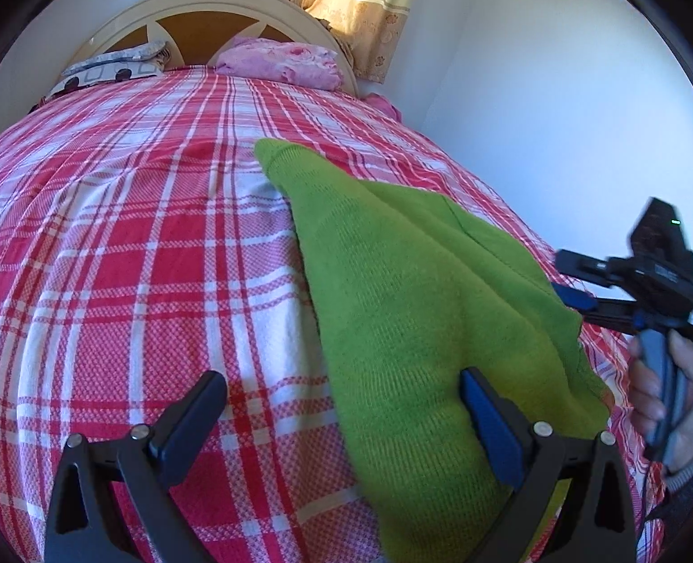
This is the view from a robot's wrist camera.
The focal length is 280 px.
the spot at pixel (393, 224) z-depth ... 14 centimeters
closer: the spot at pixel (385, 254) or the spot at pixel (384, 403) ... the spot at pixel (384, 403)
farther item, the spot at pixel (285, 519) vs the spot at pixel (368, 298) ... the spot at pixel (368, 298)
depth of the spot at pixel (211, 227) ... 17 centimeters
est. distance the spot at pixel (385, 254) to the spot at pixel (393, 224) ... 2 centimeters
the spot at pixel (220, 408) distance to camera ... 9 centimeters
the spot at pixel (368, 298) to the spot at pixel (384, 403) dist ... 4 centimeters
